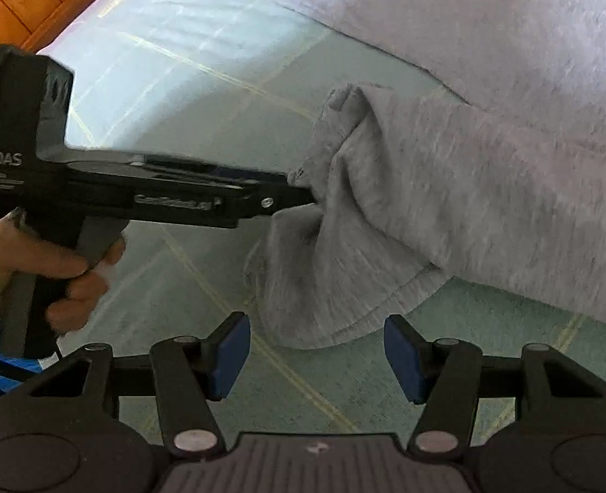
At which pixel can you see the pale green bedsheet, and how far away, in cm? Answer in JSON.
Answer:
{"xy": [178, 33], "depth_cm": 53.0}

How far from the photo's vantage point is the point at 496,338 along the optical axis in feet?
0.665

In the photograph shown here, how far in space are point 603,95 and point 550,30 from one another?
0.089 m

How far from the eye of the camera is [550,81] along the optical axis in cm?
25.2

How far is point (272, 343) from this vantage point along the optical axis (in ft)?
0.837

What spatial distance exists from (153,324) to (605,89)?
395 millimetres

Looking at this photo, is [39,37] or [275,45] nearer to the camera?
[275,45]

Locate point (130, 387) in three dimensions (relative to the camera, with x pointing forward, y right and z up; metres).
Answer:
(0.094, -0.045, -0.036)

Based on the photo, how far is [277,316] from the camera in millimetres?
247

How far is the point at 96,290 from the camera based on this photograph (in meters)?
0.217

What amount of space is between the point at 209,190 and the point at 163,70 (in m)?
0.379

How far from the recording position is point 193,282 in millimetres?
302

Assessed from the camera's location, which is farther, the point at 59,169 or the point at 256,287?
the point at 256,287

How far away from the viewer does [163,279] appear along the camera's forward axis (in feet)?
1.036

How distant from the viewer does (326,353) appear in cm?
24.2

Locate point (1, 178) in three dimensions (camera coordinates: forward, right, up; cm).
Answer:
(16.6, -15.7, 3.3)

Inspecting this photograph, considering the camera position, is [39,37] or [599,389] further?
[39,37]

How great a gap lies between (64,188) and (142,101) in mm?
344

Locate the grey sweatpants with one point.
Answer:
[523,159]
